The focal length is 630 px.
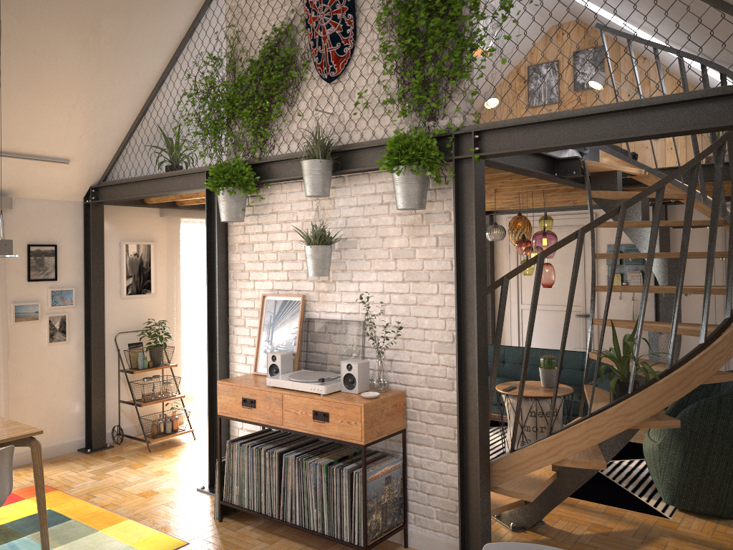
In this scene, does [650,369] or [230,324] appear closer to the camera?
[650,369]

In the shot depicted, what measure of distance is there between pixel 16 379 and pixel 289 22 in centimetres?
391

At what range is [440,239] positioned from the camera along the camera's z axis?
150 inches

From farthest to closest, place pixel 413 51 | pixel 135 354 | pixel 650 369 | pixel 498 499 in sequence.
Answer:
pixel 135 354 > pixel 498 499 > pixel 413 51 > pixel 650 369

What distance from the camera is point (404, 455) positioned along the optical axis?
154 inches

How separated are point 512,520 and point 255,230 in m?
2.73

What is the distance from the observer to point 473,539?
11.9 feet

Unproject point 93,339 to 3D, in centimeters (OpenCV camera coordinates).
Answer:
(-258, 86, 599)

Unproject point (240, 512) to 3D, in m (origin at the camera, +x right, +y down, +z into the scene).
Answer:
(-0.89, 1.87, 4.49)

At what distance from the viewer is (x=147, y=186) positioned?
219 inches

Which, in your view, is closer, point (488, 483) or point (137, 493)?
point (488, 483)

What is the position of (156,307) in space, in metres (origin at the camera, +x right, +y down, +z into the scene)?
(-2.23, 0.63, 6.74)

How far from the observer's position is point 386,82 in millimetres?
4058

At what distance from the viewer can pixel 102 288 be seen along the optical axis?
6081mm

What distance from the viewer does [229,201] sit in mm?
4581

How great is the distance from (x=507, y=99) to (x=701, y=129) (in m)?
5.91

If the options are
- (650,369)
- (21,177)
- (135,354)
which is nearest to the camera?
(650,369)

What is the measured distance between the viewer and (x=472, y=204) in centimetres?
364

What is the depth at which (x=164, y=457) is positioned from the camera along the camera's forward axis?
5780 millimetres

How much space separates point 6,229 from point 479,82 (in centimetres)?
579

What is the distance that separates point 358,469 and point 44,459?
3581mm

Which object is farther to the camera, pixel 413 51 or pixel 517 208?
pixel 517 208

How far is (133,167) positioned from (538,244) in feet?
12.8
